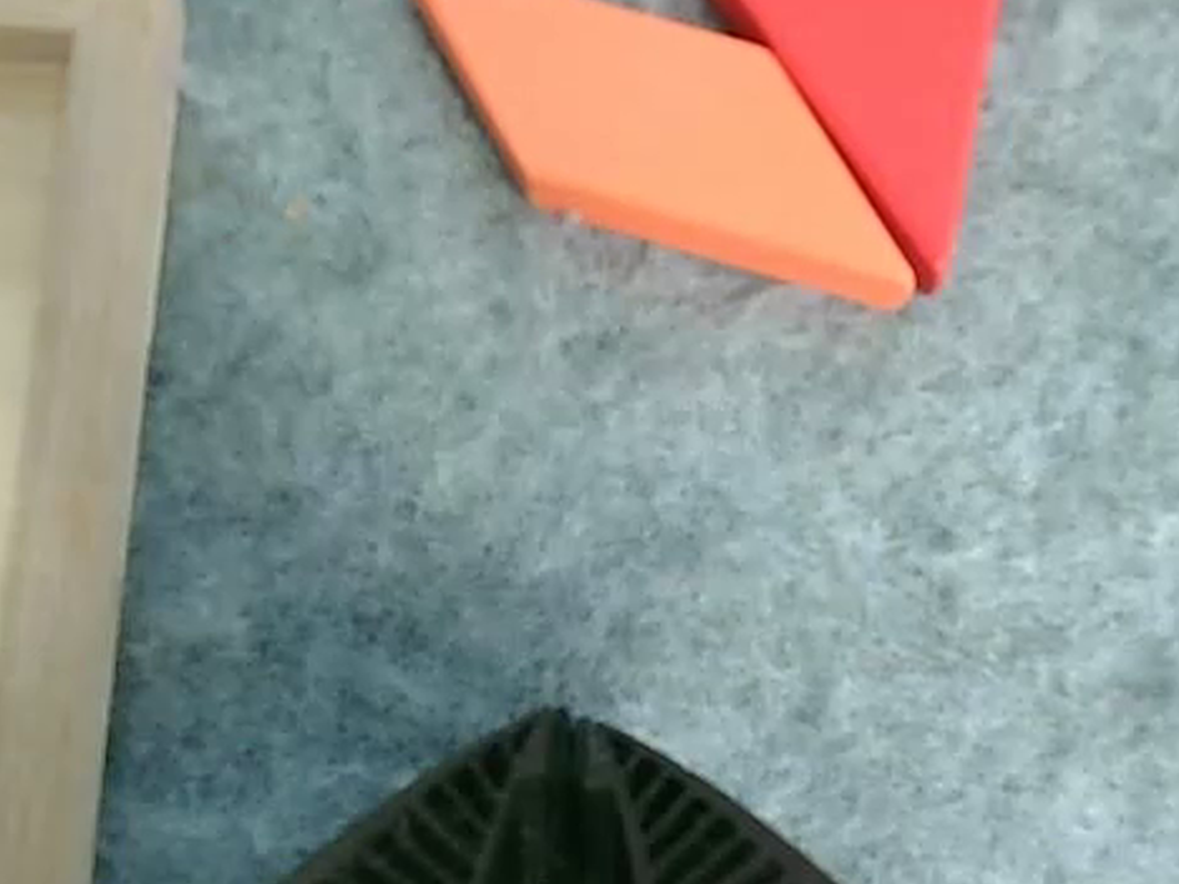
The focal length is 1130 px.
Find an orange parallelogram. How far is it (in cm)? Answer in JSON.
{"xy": [666, 129], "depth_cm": 13.7}
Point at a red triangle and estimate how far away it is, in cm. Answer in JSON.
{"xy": [880, 16], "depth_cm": 14.1}
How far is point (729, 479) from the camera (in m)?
0.140
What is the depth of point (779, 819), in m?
0.135
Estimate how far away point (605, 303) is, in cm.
14.3
